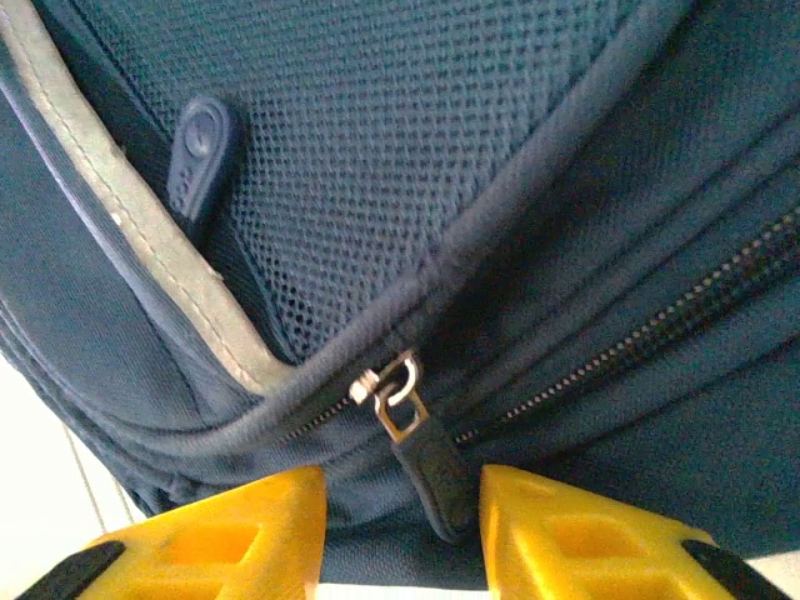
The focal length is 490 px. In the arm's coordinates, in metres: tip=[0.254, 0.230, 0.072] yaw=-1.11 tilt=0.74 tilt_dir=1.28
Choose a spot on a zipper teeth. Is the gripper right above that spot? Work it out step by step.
Zipper teeth: pixel (731, 280)
Spot straight below the gripper: (403, 490)
Offset right in the image ≈ 0.053 m
Offset up in the image ≈ 0.039 m
Image right, in the arm's axes = (cos(yaw), sin(yaw)) = (cos(-1.11), sin(-1.11)) = (0.445, -0.896)
Image up, in the arm's axes = (-sin(yaw), cos(yaw)) = (0.896, 0.445)
Move = offset right × image right + offset up × image up = 0.053 × (0.445, -0.896) + 0.039 × (0.896, 0.445) = (0.059, -0.030) m
Goal = tip + move = (0.254, 0.230) + (0.059, -0.030) = (0.313, 0.200) m
Length of the move = √(0.059² + (-0.030)²) = 0.066 m
Lined up (within 0.02 m)? 0.066 ≥ 0.02, so no
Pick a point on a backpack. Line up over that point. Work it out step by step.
Backpack: pixel (398, 246)
Spot straight below the gripper: (403, 490)
Offset right in the image ≈ 0.012 m
Offset up in the image ≈ 0.043 m
Image right, in the arm's axes = (cos(yaw), sin(yaw)) = (cos(-1.11), sin(-1.11)) = (0.445, -0.896)
Image up, in the arm's axes = (-sin(yaw), cos(yaw)) = (0.896, 0.445)
Move = offset right × image right + offset up × image up = 0.012 × (0.445, -0.896) + 0.043 × (0.896, 0.445) = (0.044, 0.008) m
Goal = tip + move = (0.254, 0.230) + (0.044, 0.008) = (0.298, 0.238) m
Length of the move = √(0.044² + 0.008²) = 0.045 m
Already lined up (within 0.02 m)? 0.045 ≥ 0.02, so no
